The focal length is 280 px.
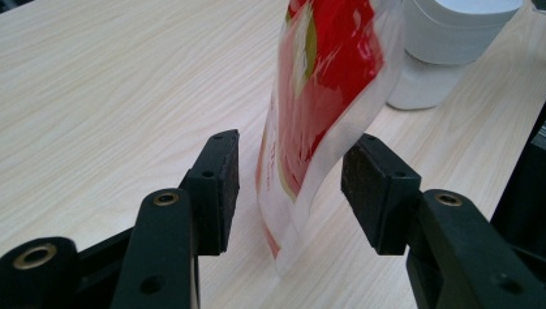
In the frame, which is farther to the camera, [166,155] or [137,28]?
[137,28]

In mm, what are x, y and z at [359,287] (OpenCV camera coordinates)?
(65, 100, 212)

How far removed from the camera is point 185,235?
2.41 inches

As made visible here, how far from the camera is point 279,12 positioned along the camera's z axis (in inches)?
15.54

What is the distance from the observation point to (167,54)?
1.120 ft

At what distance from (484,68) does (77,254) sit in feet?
1.427

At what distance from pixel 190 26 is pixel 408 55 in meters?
0.270

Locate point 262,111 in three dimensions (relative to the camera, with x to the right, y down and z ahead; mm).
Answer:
(-11, -45, 299)

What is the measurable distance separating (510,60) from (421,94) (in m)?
0.177

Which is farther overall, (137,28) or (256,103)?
(137,28)

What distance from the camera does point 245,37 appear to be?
36.3 cm

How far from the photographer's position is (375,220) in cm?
8.3

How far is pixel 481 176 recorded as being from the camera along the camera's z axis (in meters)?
0.265

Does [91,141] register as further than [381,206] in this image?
Yes

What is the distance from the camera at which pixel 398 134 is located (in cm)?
28.8

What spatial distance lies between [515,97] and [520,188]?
0.113 m

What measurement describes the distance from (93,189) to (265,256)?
0.161 m

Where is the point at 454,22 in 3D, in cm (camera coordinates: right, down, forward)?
(14.0, -10.1, 21.6)

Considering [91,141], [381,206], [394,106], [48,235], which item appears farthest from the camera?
[394,106]

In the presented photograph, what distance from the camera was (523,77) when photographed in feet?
1.110

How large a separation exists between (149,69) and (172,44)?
49 mm

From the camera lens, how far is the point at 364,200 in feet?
0.300

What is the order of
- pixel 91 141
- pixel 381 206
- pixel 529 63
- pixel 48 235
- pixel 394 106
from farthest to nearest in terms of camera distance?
pixel 529 63 > pixel 394 106 > pixel 91 141 > pixel 48 235 > pixel 381 206
